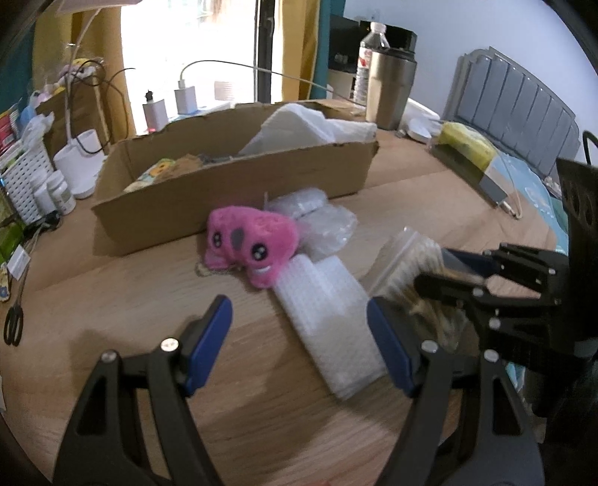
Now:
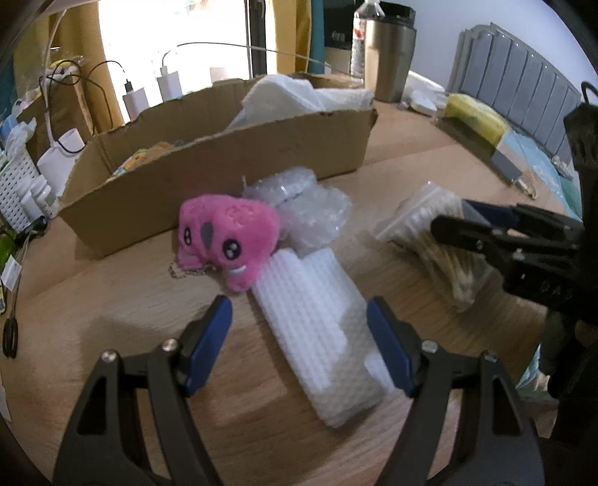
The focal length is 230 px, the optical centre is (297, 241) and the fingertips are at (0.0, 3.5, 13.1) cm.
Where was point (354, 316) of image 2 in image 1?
[361, 311]
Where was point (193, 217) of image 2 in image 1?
[223, 223]
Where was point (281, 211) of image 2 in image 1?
[300, 223]
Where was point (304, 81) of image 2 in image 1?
[318, 111]
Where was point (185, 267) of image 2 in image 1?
[211, 266]
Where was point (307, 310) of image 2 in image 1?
[321, 303]
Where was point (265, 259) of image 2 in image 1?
[286, 262]
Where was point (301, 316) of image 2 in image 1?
[315, 307]
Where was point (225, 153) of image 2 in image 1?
[251, 172]
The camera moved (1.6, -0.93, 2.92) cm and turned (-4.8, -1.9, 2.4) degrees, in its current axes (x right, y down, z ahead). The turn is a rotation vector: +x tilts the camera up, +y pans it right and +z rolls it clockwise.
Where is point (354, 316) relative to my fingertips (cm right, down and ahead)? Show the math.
Same point in image 1: (361, 311)
Lens distortion: small
Corrected for the turn = (361, 311) rotated by (4.8, 1.9, -2.4) degrees = (370, 288)
Parallax in y = 288 - 316 = -28 px
Pixels from centre = 288 - 241 = 47 px
Depth = (focal length * move down - pixels from centre * move ahead) / parallax = (230 * (-0.93) - 47 * 2.92) / (-28) = (-213.9 - 137.24) / (-28) = -351.14 / (-28) = 12.5 cm
Right of the camera ~ 3.3 cm
Down from the camera ~ 4.4 cm
From the fingertips = (right, down, depth) - fingertips = (3.3, 4.4, 12.5) - (0.0, 3.5, 13.1) = (3.3, 0.9, -0.6) cm
Between the fingers? maybe
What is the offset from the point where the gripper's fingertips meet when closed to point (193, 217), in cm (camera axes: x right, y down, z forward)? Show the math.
Same point in image 1: (223, 223)
Lens distortion: too large to triangulate
Depth ~ 13.1 cm
Right of the camera ~ -6.4 cm
Down from the camera ~ -1.5 cm
From the fingertips = (right, down, depth) - fingertips = (-6.4, -1.5, 13.1) - (0.0, 3.5, 13.1) = (-6.4, -5.0, 0.0) cm
Between the fingers? no
